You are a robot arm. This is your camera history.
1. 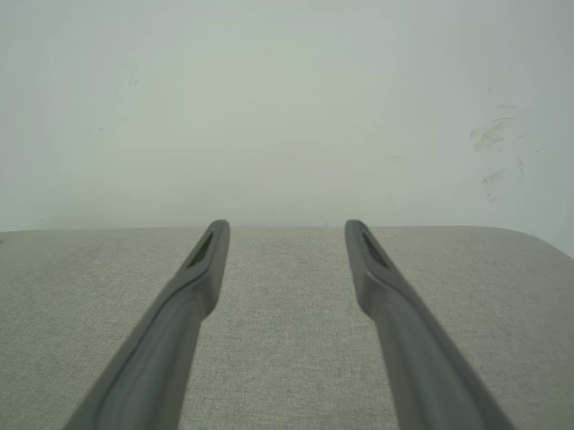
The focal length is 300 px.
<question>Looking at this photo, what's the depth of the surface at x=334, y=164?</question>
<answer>63.7 centimeters</answer>
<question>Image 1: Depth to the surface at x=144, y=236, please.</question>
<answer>48.6 centimeters</answer>
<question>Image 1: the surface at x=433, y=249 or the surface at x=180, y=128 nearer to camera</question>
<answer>the surface at x=433, y=249</answer>
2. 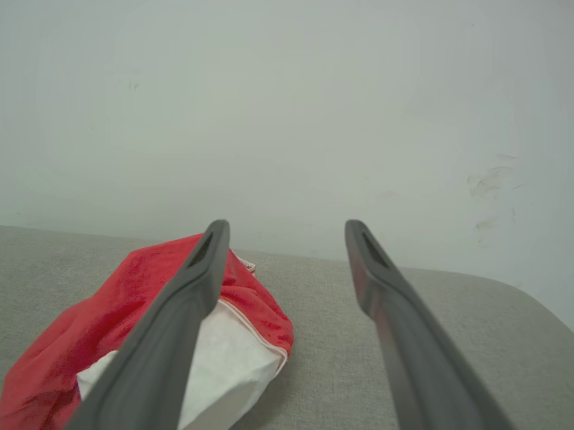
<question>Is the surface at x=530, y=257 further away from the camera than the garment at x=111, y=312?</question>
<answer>yes</answer>
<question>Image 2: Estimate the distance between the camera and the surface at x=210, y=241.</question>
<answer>9.6 centimeters</answer>
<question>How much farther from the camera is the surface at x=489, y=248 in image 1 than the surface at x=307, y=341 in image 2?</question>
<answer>10.9 centimeters</answer>
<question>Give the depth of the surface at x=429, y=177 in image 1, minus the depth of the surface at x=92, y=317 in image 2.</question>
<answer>42.0 centimeters</answer>
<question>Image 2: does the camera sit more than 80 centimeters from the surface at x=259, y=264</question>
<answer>no</answer>
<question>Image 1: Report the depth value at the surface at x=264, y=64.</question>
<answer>56.9 centimeters</answer>
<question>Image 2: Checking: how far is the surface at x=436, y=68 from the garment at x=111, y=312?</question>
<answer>61.3 centimeters</answer>
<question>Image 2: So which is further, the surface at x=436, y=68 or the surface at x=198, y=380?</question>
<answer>the surface at x=436, y=68</answer>
